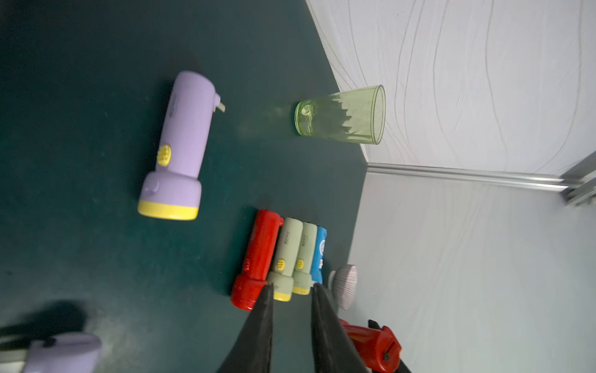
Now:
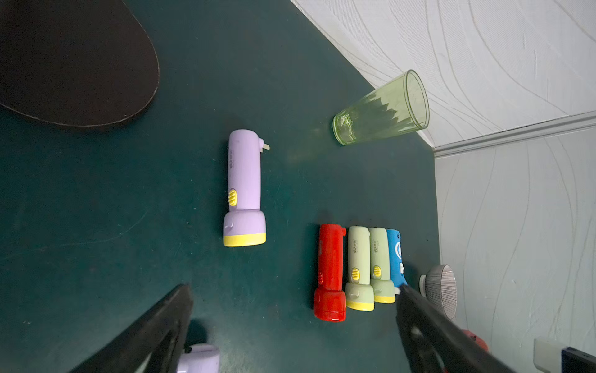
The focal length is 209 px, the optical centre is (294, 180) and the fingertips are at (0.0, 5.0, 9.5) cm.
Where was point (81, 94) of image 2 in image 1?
out of view
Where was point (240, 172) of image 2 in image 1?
[182, 126]
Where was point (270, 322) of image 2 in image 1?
[179, 307]
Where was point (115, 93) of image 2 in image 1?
out of view
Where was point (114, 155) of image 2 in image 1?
out of view
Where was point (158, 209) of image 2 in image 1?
[37, 140]
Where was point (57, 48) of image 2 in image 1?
out of view
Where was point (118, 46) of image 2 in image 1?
out of view
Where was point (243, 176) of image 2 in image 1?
[185, 132]
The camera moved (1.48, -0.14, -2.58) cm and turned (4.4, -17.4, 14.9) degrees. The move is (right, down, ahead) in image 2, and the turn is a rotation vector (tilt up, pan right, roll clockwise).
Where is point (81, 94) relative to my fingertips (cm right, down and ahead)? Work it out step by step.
Same point in image 1: out of view, so can't triangulate
Depth: about 16.3 cm
Right of the camera: about -16.8 cm
Down from the camera: about -6.3 cm
From the fingertips = (right, down, depth) - fingertips = (-16.8, -6.3, 16.3) - (0.0, 5.0, 9.5) = (-16.8, -11.3, 6.8) cm
Between the fingers? no
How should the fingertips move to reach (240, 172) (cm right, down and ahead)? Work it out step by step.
Same point in image 1: (182, 126)
Lens distortion: small
With the camera's turn undone = (182, 126) rotated by (-4.4, 17.4, -14.9) degrees = (248, 167)
Shift in x = 248 - 240 = 8 px, too small to triangulate
Depth: about 22.9 cm
Right of the camera = (x - centre x) * depth / focal length = (240 - 294) * 22.9 / 209 = -5.9 cm
Down from the camera = (y - centre y) * depth / focal length = (172 - 180) * 22.9 / 209 = -0.9 cm
From the fingertips = (right, down, depth) - fingertips = (-5.9, -0.9, 22.9) - (0.0, 5.0, 9.5) = (-5.9, -5.9, 13.4) cm
Between the fingers? no
